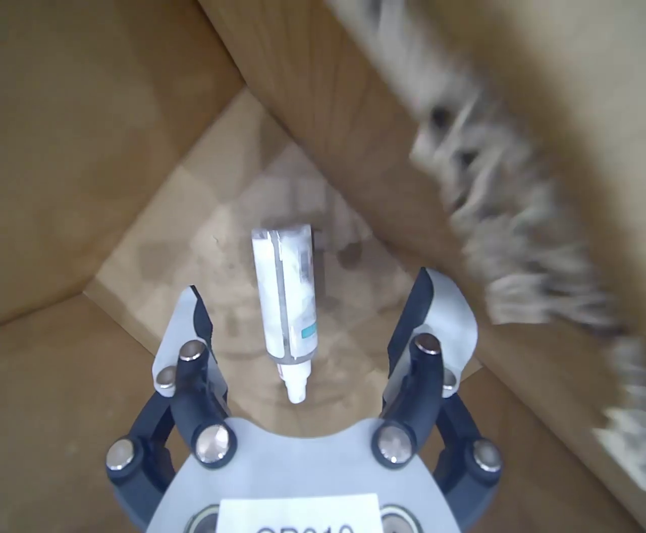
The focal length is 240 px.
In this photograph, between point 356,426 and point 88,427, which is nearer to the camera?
point 356,426

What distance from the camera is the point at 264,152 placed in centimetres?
16.4

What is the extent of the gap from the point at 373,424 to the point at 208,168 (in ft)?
0.58

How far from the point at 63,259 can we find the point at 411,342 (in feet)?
0.66

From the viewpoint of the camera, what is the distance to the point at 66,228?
0.408ft

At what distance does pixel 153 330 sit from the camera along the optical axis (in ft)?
0.68

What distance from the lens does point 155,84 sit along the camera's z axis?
0.320ft

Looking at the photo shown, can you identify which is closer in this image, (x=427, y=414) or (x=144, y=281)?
(x=427, y=414)

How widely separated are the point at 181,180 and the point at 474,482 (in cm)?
21.2

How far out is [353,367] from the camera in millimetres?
215

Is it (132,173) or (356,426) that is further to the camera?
(132,173)

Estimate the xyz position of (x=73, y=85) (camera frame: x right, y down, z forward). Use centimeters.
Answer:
(-7.9, -6.0, 7.1)

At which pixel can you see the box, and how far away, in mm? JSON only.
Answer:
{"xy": [102, 152], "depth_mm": 104}

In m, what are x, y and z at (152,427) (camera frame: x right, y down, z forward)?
(-0.052, 0.051, 0.076)

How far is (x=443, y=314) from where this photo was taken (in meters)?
0.09

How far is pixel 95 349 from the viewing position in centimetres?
17.9

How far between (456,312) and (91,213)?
18.9cm

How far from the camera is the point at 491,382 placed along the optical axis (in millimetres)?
196
